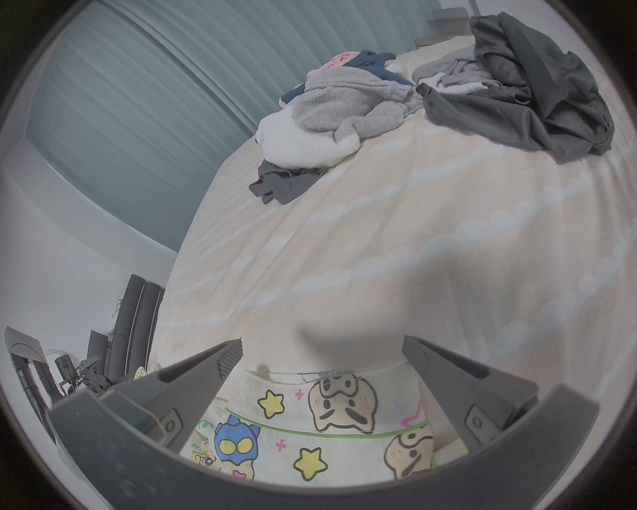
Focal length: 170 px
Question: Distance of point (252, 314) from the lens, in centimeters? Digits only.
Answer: 17.4

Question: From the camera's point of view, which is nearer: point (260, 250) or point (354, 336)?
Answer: point (354, 336)

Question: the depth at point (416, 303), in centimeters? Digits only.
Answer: 10.3

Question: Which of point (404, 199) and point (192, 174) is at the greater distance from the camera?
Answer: point (192, 174)

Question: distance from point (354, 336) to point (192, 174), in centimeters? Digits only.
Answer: 164.7

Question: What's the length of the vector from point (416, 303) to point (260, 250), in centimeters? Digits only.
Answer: 18.8

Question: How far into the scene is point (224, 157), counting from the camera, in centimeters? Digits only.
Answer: 111.1

